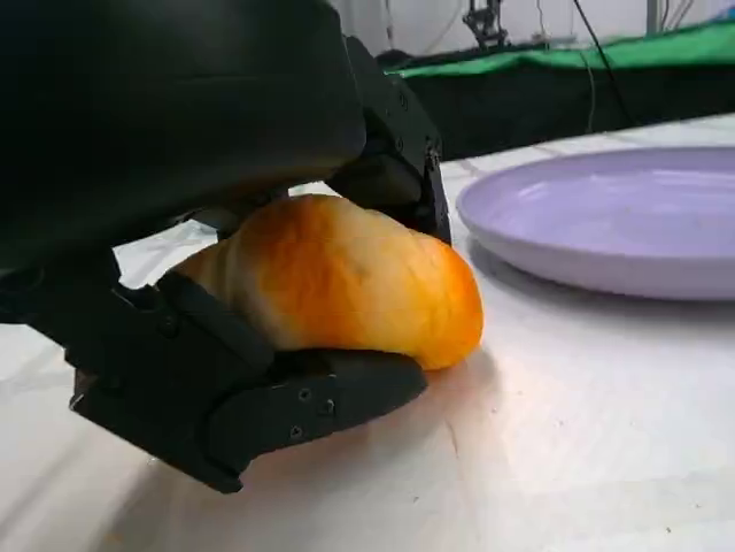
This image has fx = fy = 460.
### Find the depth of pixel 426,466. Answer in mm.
roughly 125 mm

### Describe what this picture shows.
A black gripper holds a bread-like object above a white surface, with a round dish to the right and a green and black covering in the background.

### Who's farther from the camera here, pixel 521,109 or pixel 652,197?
pixel 521,109

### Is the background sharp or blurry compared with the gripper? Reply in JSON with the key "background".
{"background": "blurry"}

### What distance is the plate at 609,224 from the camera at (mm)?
roughly 250 mm

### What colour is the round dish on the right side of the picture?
Light purple

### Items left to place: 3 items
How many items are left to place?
3 items

